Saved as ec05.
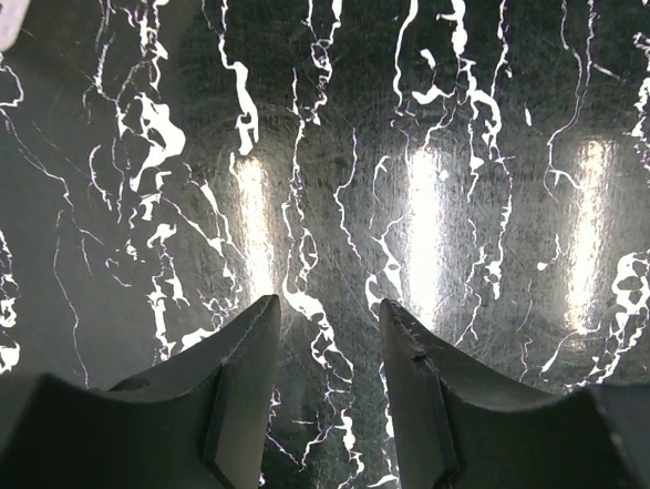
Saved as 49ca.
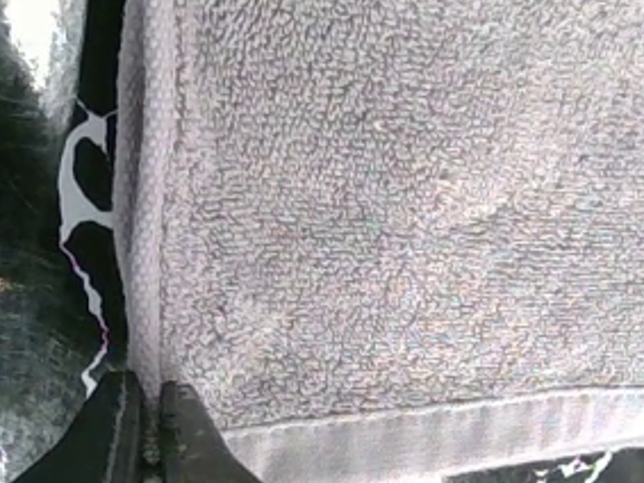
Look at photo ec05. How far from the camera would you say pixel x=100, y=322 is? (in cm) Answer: 29.9 cm
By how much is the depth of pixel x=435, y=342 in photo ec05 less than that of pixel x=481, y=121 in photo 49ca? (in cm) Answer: 7.3 cm
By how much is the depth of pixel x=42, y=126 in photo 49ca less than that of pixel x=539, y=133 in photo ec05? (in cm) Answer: 11.6 cm
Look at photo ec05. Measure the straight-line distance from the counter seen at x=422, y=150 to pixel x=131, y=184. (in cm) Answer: 18.2 cm
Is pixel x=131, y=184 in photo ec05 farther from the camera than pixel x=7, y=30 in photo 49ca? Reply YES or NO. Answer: YES
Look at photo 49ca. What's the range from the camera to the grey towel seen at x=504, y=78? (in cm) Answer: 17.3 cm
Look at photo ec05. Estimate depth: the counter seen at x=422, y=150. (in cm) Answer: 26.2 cm
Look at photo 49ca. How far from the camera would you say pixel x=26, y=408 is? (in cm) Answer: 16.5 cm
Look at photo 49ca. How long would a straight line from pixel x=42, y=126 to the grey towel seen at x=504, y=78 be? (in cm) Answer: 8.5 cm
